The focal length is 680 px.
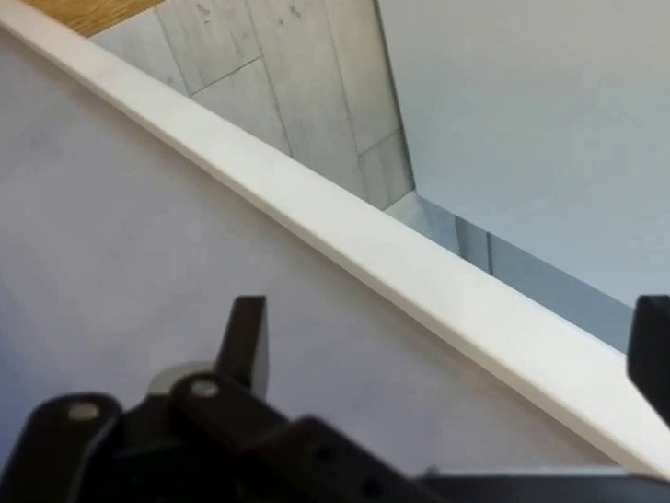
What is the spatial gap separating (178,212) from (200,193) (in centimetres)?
2.8

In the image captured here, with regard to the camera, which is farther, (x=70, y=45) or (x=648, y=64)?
(x=648, y=64)

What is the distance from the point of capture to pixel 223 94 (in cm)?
138.4

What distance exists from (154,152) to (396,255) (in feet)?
1.000

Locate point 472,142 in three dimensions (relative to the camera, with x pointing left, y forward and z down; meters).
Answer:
(-0.310, 1.528, -0.247)

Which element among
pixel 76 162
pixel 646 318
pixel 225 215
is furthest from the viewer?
pixel 76 162

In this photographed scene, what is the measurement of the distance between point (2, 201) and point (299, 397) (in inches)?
15.02

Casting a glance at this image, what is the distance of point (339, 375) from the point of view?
16.75 inches

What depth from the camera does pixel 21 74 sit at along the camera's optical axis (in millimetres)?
852

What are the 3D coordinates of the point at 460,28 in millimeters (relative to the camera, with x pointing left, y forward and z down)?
(-251, 1353, -447)

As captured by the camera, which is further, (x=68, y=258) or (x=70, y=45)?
(x=70, y=45)

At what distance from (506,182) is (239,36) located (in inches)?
25.99

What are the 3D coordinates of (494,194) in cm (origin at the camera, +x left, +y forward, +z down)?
(-37.1, 157.8, -13.2)

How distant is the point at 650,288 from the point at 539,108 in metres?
0.421

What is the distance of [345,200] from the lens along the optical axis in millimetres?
527

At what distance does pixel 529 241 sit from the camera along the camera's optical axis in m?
1.571

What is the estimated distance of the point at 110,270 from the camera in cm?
53.1

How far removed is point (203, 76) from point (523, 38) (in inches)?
24.24

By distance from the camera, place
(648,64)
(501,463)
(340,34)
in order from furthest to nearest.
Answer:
(340,34) → (648,64) → (501,463)

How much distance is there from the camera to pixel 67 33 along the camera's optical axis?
908 millimetres

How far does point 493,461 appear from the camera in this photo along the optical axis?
36.5 centimetres

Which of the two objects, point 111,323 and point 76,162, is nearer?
point 111,323

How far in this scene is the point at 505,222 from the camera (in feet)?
5.269
